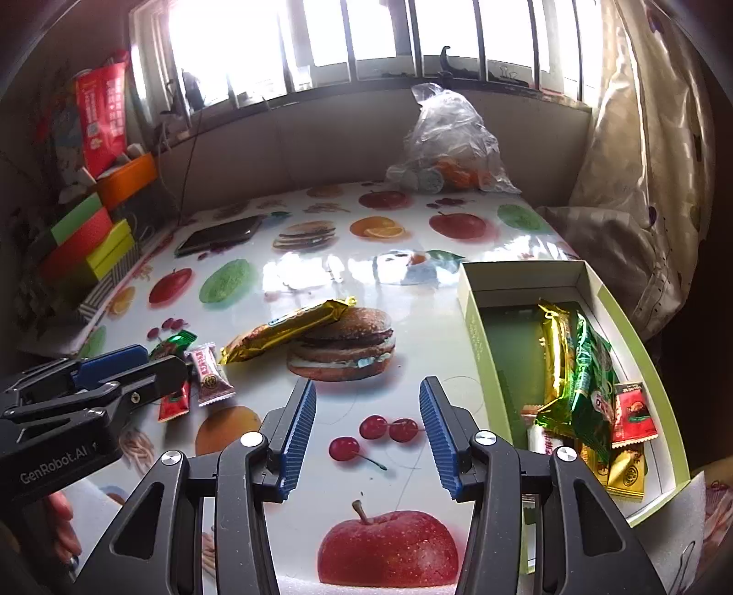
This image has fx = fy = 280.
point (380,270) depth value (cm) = 31.2
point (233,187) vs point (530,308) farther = point (233,187)
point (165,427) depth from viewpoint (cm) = 19.2
